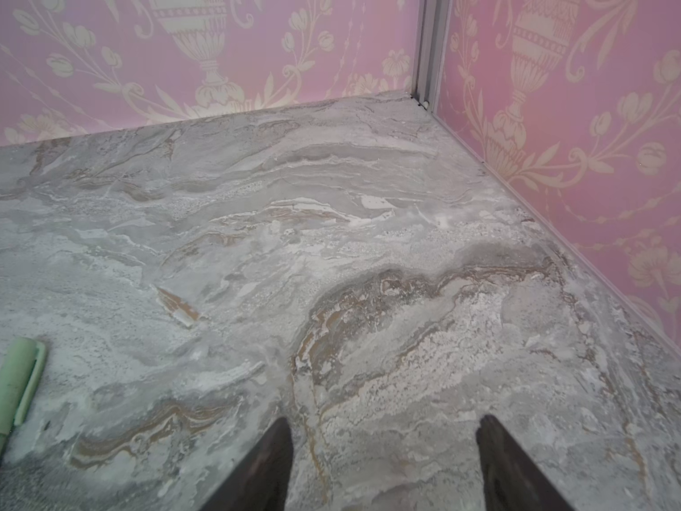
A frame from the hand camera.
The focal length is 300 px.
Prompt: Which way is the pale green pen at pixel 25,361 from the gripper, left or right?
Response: Left

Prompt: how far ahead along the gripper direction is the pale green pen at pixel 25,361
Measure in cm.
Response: 8 centimetres

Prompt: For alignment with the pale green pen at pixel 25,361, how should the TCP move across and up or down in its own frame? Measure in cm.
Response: Left by 22 centimetres; down by 5 centimetres

